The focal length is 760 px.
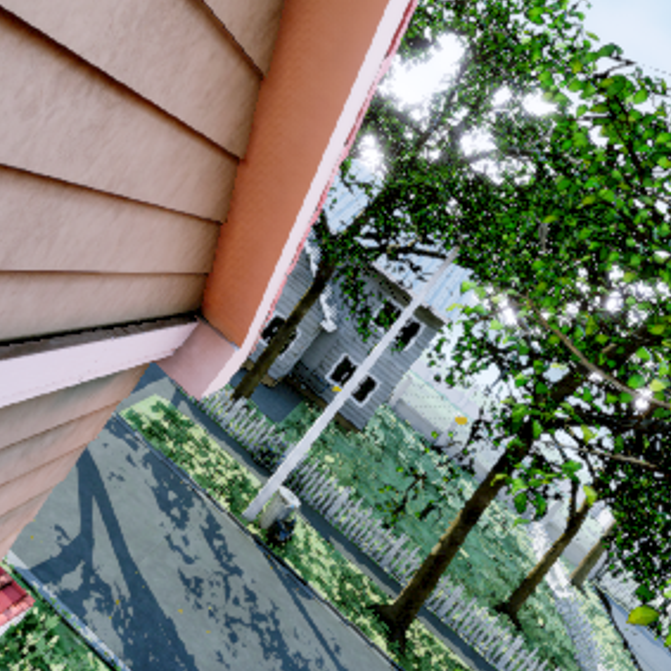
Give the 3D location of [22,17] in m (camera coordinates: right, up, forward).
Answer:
(-0.50, 0.50, 1.11)

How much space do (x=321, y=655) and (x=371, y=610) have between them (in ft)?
11.5

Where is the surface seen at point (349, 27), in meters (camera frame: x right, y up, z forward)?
(0.04, 0.81, 1.89)

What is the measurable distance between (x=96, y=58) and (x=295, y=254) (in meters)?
1.90

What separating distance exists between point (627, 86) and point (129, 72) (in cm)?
409

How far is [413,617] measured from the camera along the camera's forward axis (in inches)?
796

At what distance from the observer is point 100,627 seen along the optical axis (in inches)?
499

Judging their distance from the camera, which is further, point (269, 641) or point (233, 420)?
point (233, 420)

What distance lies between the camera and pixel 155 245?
8.03ft

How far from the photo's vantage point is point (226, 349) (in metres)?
3.61

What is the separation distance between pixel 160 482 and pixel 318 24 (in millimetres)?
17035

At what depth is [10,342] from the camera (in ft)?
6.54

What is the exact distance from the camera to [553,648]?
2806cm

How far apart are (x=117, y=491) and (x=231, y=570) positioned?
2955 millimetres

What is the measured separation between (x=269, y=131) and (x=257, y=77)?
0.24 m

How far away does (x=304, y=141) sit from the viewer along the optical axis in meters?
2.32

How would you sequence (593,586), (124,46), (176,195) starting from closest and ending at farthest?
1. (124,46)
2. (176,195)
3. (593,586)

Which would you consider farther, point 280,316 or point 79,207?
point 280,316

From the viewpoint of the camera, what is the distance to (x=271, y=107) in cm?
230

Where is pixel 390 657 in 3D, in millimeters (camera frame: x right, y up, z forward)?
(1162, -7122, 19021)

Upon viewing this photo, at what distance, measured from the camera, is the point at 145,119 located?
1.76 metres

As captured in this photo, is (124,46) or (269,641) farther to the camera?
(269,641)

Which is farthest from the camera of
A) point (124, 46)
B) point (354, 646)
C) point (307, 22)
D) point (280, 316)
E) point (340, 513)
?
point (280, 316)
